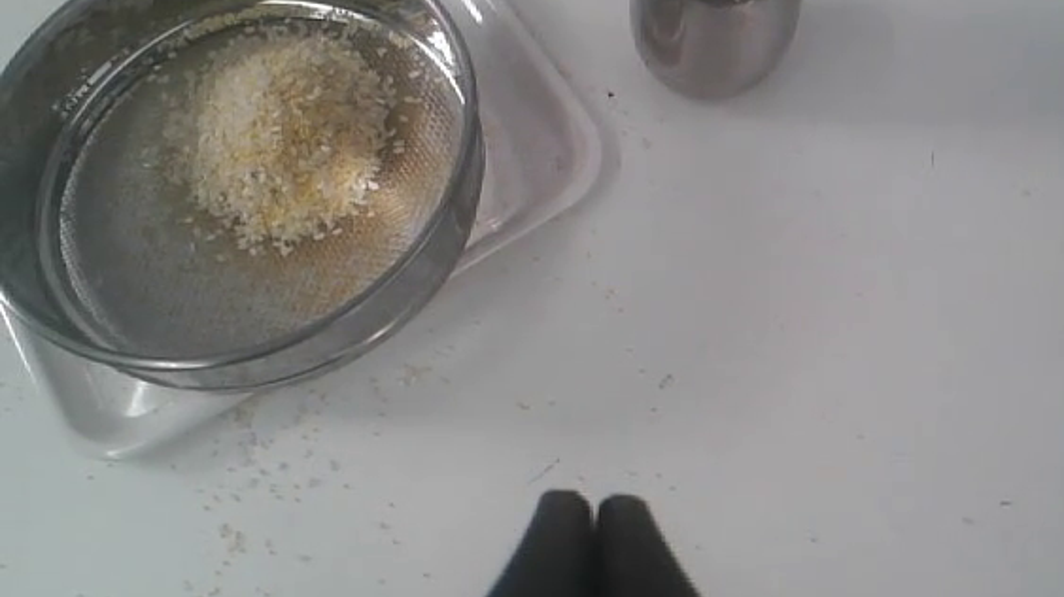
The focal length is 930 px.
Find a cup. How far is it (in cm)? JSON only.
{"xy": [717, 12], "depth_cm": 38.9}
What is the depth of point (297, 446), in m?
0.41
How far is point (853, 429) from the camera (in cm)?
39.5
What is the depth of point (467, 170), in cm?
38.5
